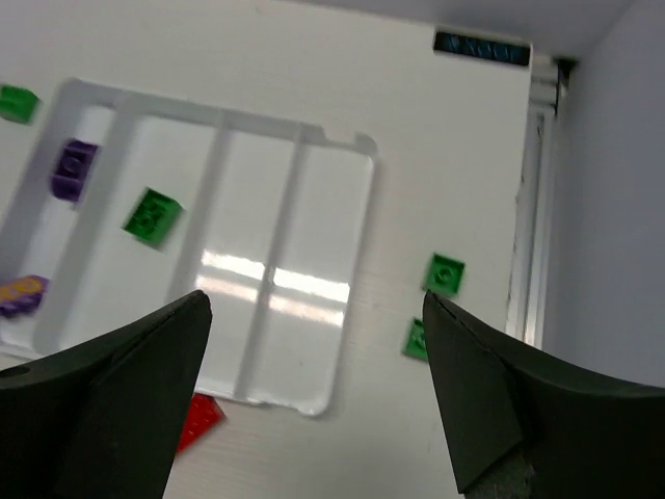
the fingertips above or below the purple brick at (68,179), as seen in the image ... Below.
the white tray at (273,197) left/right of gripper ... Left.
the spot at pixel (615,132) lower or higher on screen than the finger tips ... Higher.
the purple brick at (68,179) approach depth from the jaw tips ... 208 mm.
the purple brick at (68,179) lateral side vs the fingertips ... Left.
